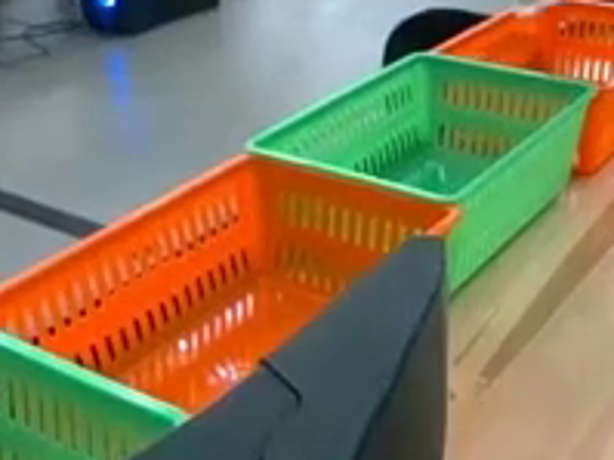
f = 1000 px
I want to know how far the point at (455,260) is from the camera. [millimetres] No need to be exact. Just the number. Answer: 420
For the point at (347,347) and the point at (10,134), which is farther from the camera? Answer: point at (10,134)
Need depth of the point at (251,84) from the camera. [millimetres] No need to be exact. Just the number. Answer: 3010
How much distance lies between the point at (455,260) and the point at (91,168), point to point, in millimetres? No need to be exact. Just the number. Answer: 2245
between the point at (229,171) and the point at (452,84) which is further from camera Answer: point at (452,84)
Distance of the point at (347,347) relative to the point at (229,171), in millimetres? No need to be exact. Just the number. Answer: 366
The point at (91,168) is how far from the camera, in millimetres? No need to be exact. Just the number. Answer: 2582
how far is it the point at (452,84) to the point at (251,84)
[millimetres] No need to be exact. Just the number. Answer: 2503
